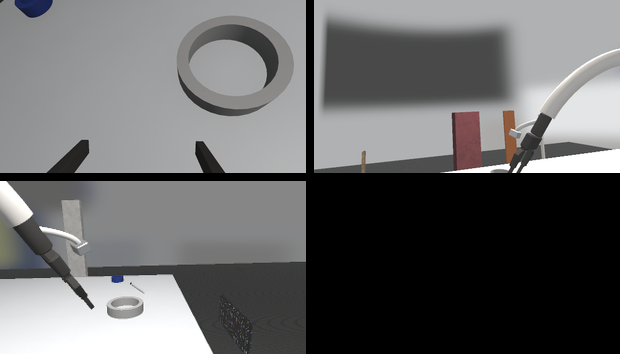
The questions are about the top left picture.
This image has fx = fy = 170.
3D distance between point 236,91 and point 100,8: 21.6 centimetres
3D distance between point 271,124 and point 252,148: 2.8 centimetres
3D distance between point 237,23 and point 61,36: 22.7 centimetres
